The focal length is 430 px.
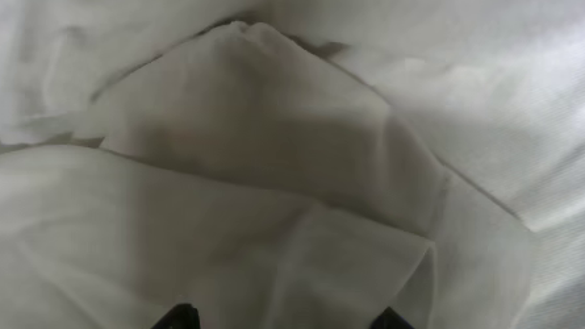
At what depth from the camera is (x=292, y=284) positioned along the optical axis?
9.3 cm

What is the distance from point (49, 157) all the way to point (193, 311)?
0.187ft

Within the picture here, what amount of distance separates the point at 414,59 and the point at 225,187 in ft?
0.170

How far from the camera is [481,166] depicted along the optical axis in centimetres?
9.4

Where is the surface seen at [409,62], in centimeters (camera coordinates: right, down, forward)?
(2.6, -2.2, 9.5)

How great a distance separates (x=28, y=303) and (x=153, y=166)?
0.172ft

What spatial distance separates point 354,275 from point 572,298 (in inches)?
1.76

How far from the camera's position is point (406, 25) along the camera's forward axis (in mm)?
91

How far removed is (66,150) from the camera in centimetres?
11.0

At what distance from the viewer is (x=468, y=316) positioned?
9.1cm

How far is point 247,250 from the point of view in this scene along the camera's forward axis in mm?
99

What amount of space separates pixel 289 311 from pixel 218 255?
0.84 inches

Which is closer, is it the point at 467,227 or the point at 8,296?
the point at 467,227

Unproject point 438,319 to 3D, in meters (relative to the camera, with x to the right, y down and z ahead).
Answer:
(0.031, 0.033, 0.092)

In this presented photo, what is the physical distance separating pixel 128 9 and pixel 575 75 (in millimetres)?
106

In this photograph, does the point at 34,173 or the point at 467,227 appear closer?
the point at 467,227

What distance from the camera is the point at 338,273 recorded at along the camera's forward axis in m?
0.093

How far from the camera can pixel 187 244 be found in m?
0.103

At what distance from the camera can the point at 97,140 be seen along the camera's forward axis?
10.9 cm

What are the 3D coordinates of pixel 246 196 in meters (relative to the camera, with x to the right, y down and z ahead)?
(-0.011, 0.008, 0.101)

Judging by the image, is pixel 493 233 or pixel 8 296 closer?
pixel 493 233
